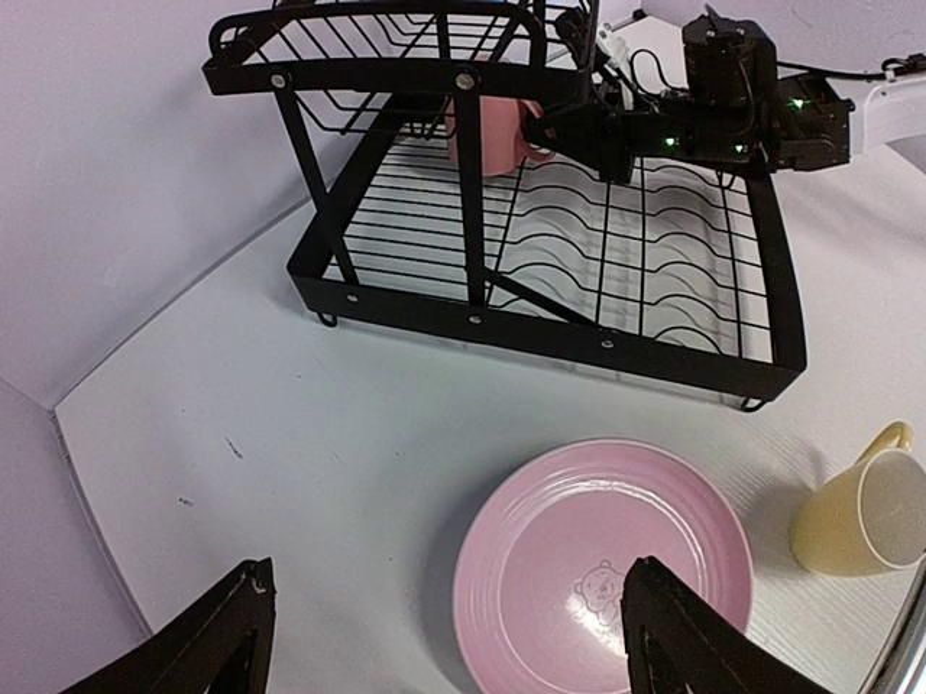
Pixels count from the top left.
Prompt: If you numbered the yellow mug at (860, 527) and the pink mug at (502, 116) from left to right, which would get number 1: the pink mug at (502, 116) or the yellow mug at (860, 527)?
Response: The pink mug

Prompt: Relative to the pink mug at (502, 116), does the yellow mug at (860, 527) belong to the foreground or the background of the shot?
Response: The foreground

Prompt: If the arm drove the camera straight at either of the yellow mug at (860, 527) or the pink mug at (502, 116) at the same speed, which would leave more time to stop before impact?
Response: The pink mug

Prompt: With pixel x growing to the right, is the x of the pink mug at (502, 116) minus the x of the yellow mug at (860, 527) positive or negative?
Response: Negative

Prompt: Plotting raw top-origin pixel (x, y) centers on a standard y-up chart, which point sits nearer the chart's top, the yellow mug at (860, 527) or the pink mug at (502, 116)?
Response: The yellow mug

